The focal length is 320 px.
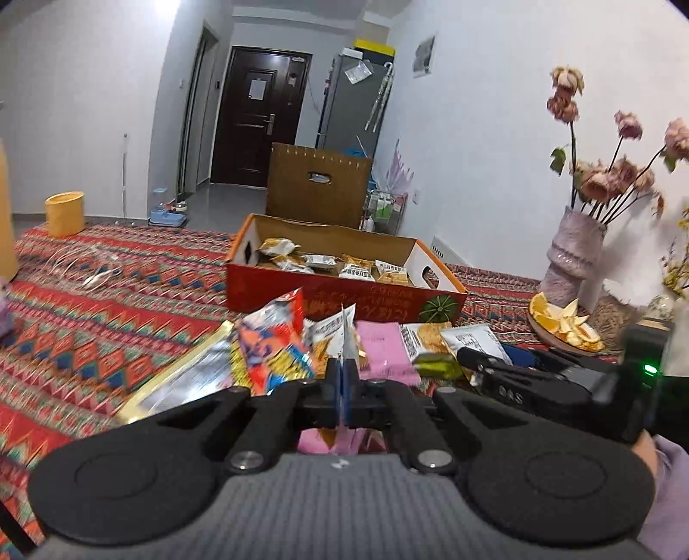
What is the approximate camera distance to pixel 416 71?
6.436 feet

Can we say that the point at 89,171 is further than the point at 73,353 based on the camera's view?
Yes

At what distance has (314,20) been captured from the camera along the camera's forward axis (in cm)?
324.1

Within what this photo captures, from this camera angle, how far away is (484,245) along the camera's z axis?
1225mm

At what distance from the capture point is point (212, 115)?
373.4cm

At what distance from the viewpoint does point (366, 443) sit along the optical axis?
245mm

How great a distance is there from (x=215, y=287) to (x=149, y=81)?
2567 millimetres

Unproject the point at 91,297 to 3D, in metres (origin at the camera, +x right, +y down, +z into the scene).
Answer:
(-0.342, 0.015, 0.342)

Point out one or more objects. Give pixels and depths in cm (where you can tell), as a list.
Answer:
- white-and-orange snack packet (340, 332)
- red-orange bag (271, 349): 28.7 cm
- open red cardboard box (345, 297): 40.8 cm
- pink packet (381, 349): 32.9 cm

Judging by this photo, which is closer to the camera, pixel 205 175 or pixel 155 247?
pixel 155 247

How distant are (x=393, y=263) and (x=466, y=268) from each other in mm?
240

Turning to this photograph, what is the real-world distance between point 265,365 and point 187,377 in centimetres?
8.1

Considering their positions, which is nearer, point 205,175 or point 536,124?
point 536,124

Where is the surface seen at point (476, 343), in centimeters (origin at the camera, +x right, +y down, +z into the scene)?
(13.4, 5.6, 29.9)

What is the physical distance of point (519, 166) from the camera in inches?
39.77

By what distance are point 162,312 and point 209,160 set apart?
4.580m

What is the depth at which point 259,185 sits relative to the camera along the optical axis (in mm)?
4525

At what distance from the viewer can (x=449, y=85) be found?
1.529m
